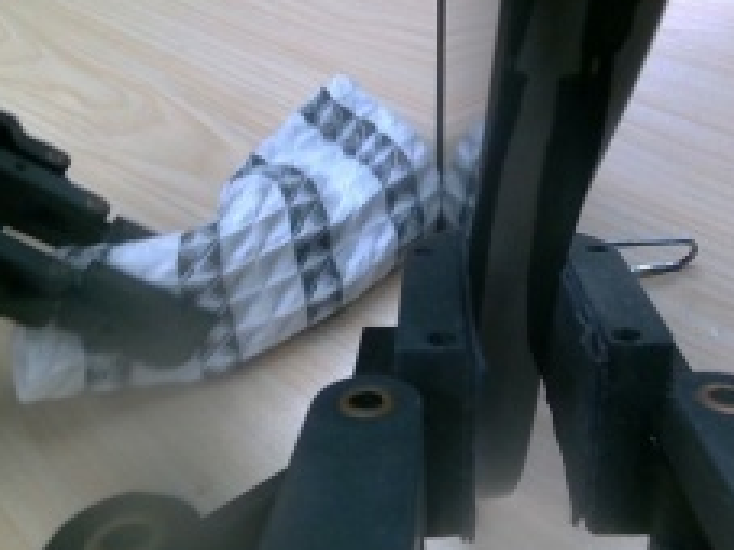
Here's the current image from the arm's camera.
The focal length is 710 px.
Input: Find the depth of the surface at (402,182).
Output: 24.0 cm
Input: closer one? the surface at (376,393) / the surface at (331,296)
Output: the surface at (376,393)
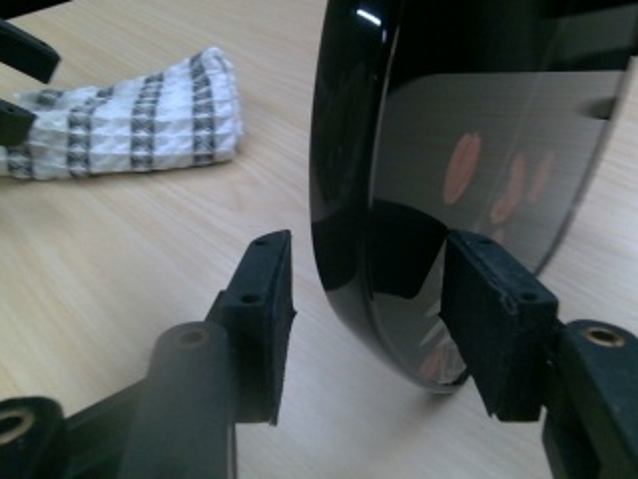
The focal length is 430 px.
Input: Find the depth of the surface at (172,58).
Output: 37.1 cm
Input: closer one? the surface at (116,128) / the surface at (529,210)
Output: the surface at (529,210)
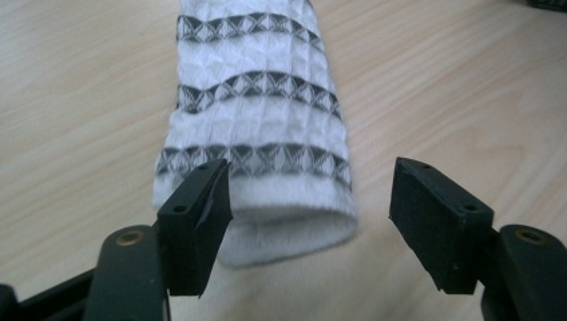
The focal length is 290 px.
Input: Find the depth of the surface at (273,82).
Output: 13.9 cm
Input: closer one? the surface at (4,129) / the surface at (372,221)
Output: the surface at (372,221)
